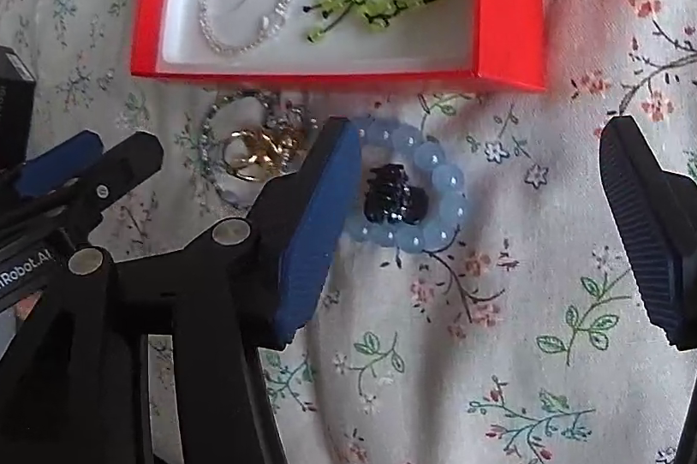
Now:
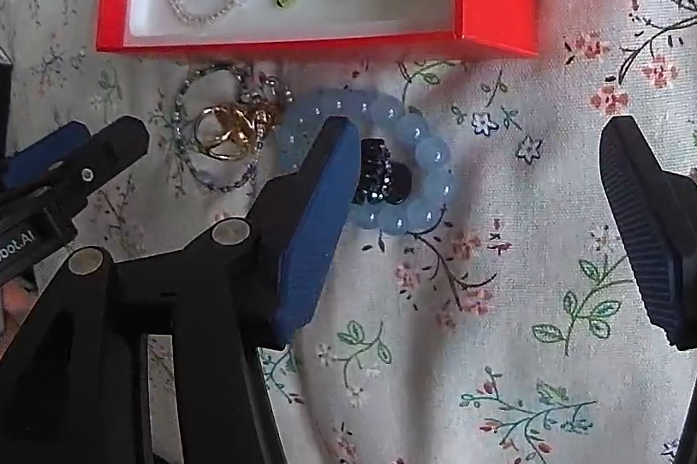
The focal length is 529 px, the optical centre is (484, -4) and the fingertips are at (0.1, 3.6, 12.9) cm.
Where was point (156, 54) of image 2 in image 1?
[187, 80]
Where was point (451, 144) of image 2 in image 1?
[465, 170]
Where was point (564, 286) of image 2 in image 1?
[567, 301]
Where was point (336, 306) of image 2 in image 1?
[353, 318]
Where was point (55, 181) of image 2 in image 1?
[72, 198]
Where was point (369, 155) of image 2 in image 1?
[390, 178]
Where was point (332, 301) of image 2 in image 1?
[349, 312]
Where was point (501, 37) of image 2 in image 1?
[513, 73]
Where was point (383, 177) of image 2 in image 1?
[401, 199]
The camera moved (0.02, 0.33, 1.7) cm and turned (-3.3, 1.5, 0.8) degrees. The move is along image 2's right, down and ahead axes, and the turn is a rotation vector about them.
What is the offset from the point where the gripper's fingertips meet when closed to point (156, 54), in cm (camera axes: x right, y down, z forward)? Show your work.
Same point in image 1: (187, 80)
Lens distortion: too large to triangulate
Estimated depth: about 18.2 cm
Right of the camera: about -13.2 cm
Down from the camera: about 2.3 cm
Offset = (right, down, depth) - fingertips = (-13.2, 2.3, 18.2) - (0.1, 3.6, 12.9) = (-13.3, -1.3, 5.3) cm
Between the fingers? no
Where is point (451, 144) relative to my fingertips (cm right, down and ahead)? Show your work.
Same point in image 1: (465, 170)
Lens distortion: small
Without the rotation = (465, 170) rotated by (3.3, -1.5, -0.8) degrees = (454, 137)
Disparity in y = 137 - 144 = -7 px, too small to triangulate
Estimated depth: about 17.8 cm
Right of the camera = (x - centre x) * depth / focal length = (451 - 484) * 17.8 / 529 = -1.1 cm
Down from the camera = (y - centre y) * depth / focal length = (144 - (-4)) * 17.8 / 529 = 5.0 cm
Offset = (right, down, depth) - fingertips = (-1.1, 5.0, 17.8) - (0.1, 3.6, 12.9) = (-1.2, 1.4, 4.9) cm
Between the fingers? no
